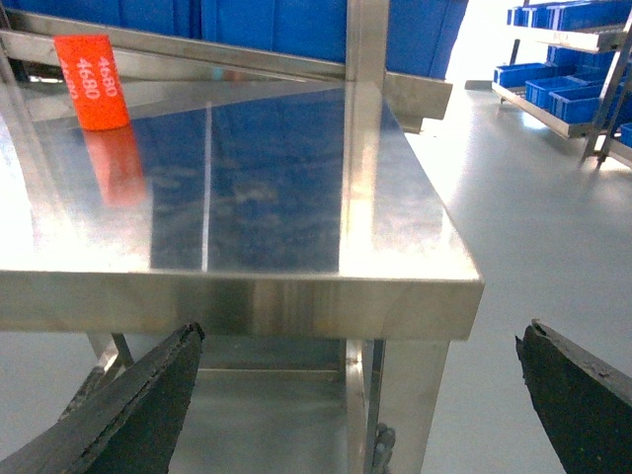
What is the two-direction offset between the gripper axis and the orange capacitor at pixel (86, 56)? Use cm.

Move 23.1 centimetres to the left and 3.8 centimetres up.

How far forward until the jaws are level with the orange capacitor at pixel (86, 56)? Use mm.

Estimated 323 millimetres.

